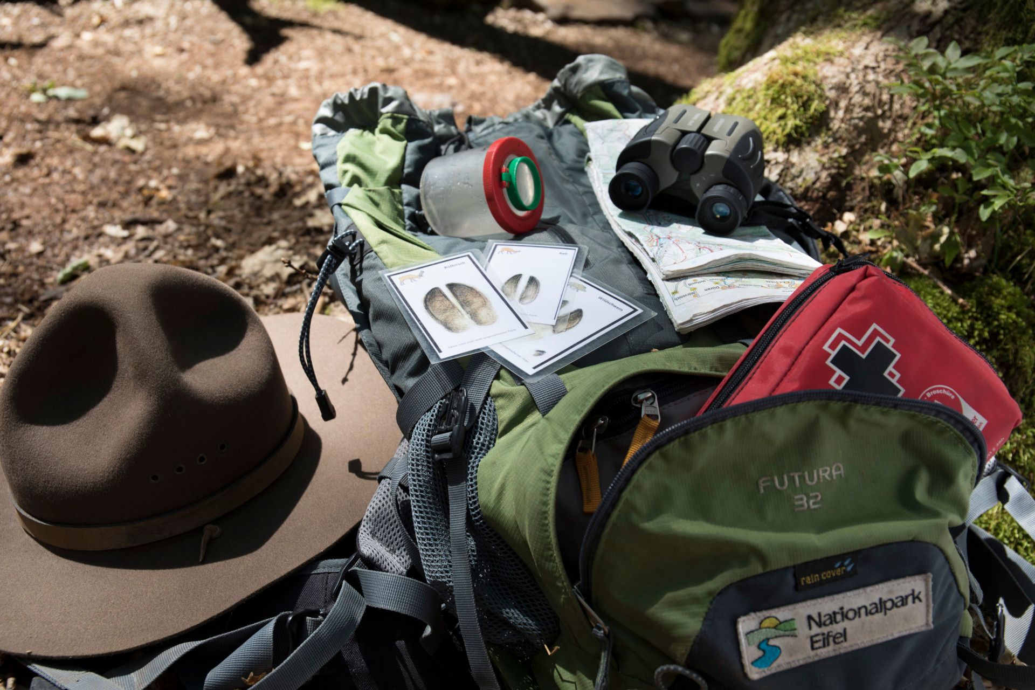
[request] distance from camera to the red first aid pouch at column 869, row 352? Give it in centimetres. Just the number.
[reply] 61.6
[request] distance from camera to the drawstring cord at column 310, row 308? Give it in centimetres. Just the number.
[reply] 75.7
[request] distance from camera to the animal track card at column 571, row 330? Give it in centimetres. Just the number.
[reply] 69.9
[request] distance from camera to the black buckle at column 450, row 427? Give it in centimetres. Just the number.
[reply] 63.3
